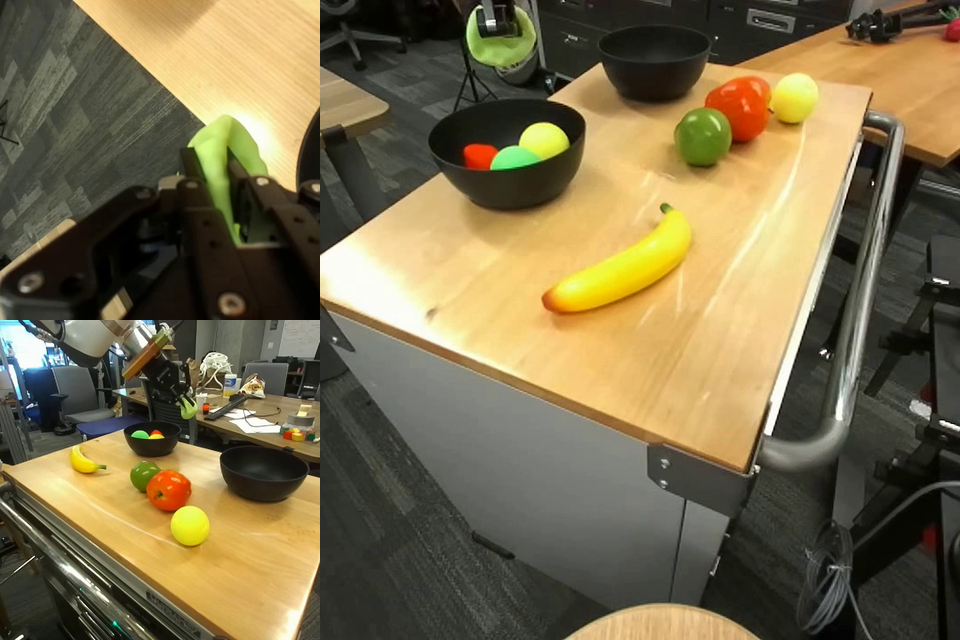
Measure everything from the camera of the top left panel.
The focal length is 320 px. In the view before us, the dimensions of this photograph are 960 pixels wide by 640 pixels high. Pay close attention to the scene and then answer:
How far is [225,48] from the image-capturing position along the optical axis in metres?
0.280

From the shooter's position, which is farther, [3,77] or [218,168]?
[3,77]

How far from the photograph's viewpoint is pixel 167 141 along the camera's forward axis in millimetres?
1468

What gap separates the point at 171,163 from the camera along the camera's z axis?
148.5cm

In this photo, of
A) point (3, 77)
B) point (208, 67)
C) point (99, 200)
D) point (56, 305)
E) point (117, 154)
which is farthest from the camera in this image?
point (3, 77)

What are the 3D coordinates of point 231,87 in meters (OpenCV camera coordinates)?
(0.063, -0.064, 0.286)

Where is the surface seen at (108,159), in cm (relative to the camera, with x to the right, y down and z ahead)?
(-28.4, -0.4, 178.1)

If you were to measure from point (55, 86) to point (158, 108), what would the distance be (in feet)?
2.656

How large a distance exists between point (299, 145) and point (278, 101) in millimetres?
39

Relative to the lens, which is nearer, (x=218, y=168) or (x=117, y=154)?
(x=218, y=168)

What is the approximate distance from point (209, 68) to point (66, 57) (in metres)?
1.673

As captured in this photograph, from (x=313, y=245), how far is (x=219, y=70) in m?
0.227

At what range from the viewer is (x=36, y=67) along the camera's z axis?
200.5 centimetres

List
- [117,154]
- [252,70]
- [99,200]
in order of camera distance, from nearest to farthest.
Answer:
1. [252,70]
2. [117,154]
3. [99,200]

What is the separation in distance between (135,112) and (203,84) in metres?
1.270

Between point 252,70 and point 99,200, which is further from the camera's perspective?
point 99,200

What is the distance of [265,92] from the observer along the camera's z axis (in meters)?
0.268

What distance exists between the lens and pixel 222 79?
29.0cm

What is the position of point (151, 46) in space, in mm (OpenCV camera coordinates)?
(-9, -115, 329)

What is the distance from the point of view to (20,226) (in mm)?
2806

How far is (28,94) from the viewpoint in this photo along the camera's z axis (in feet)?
7.054

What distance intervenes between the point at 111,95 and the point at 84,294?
1.612 metres

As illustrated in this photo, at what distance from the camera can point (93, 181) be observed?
1.931 meters
